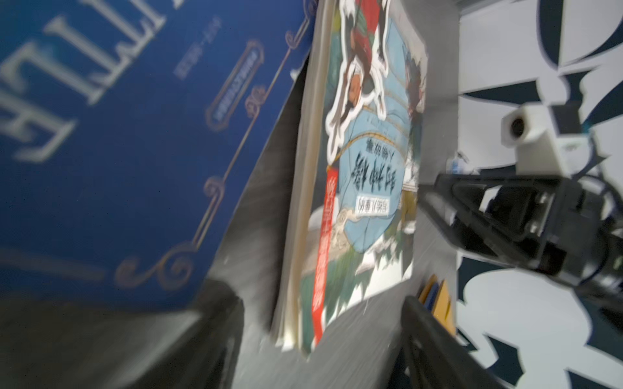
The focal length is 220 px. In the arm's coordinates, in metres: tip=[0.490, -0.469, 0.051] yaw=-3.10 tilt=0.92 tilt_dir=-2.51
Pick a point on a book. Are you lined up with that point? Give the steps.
Book: at (351, 223)
Going straight down, the gripper lands at: (293, 299)
Offset right in the picture ≈ 0.054 m
Offset up in the picture ≈ 0.028 m
Picture right, in the arm's axes = (cos(yaw), sin(yaw)) = (cos(-3.10), sin(-3.10)) = (-0.999, -0.042)
Picture up, in the arm's axes = (-sin(yaw), cos(yaw)) = (0.042, -0.999)
Move = offset right × picture right + offset up × picture up = 0.054 × (-0.999, -0.042) + 0.028 × (0.042, -0.999) = (-0.053, -0.030) m
New position = tip + move = (0.490, -0.469) + (-0.053, -0.030) = (0.437, -0.499) m
Length of the move = √((-0.053)² + (-0.030)²) = 0.061 m
Lined up (within 0.02 m)? 0.061 ≥ 0.02, so no
